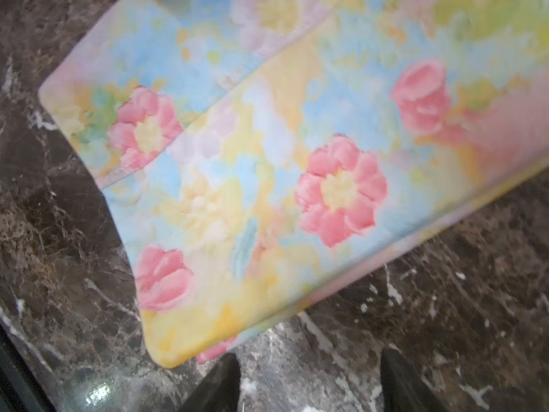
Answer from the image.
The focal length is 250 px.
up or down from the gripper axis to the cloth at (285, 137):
up
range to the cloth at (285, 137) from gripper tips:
0.100 m
